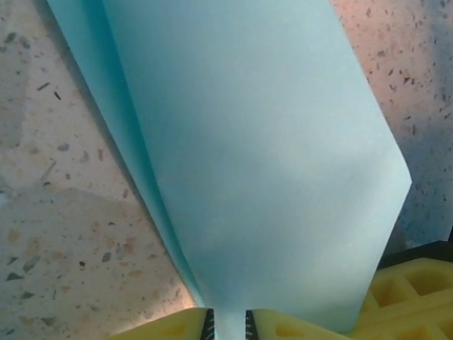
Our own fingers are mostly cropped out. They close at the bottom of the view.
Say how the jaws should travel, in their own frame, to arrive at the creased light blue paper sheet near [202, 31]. 0.006 meters left, 0.061 meters up, 0.023 meters forward.
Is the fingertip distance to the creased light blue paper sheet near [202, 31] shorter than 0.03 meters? No.
